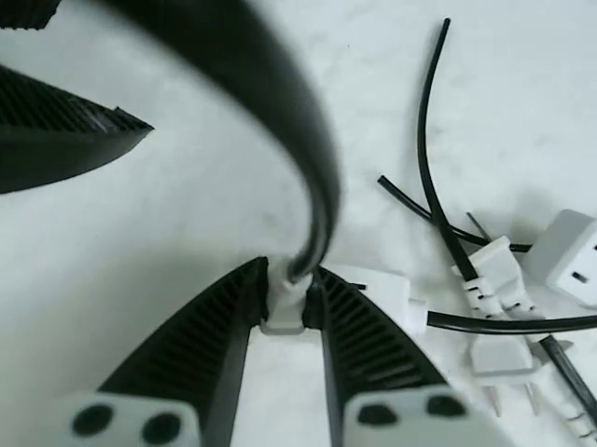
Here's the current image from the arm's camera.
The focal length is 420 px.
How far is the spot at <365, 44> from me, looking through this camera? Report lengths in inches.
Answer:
7.5 in.
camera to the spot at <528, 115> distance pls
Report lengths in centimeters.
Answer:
19.0 cm.
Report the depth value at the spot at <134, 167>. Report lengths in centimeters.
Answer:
16.4 cm.
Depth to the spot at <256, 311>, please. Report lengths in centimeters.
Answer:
12.3 cm.
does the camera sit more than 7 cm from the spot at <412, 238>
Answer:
Yes.
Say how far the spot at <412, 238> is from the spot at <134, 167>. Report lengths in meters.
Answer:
0.114 m.
